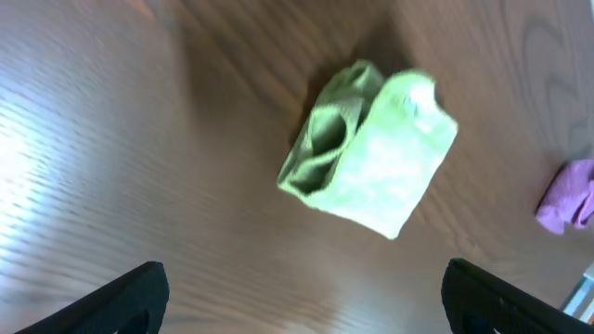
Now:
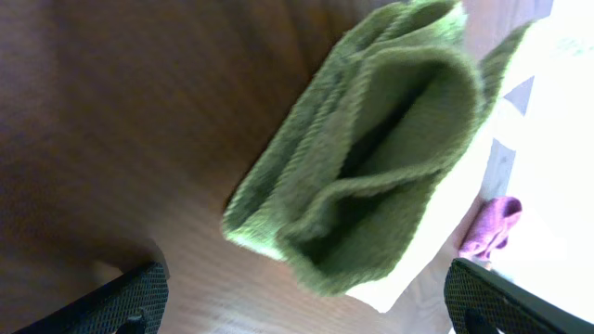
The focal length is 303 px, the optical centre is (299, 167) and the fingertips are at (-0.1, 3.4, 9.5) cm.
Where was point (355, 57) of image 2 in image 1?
[323, 100]
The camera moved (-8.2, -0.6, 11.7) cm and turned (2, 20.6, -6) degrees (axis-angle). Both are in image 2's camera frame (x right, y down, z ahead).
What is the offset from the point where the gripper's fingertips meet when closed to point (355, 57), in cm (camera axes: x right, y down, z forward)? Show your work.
Same point in image 1: (323, 100)
Lens distortion: small
Without the rotation = (323, 100) rotated by (-2, -20.6, 6) degrees = (219, 106)
Parallax in x = 219 - 355 = -136 px
Pixels from centre = 219 - 299 = -80 px
Depth = (focal length · move right - pixels from centre · move ahead) / parallax = (303 · (-8.2) - (-80) · 11.7) / (-136) = (-2484.6 - (-936)) / (-136) = -1548.6 / (-136) = 11.4 cm
Right of the camera = (x - centre x) · depth / focal length = (355 - 299) · 11.4 / 303 = 2.1 cm
Down from the camera = (y - centre y) · depth / focal length = (57 - 167) · 11.4 / 303 = -4.1 cm
Offset = (right, down, depth) - fingertips = (2.1, -4.1, 11.4) - (-0.1, 3.4, 9.5) = (2.2, -7.5, 1.9) cm
Between the fingers? no
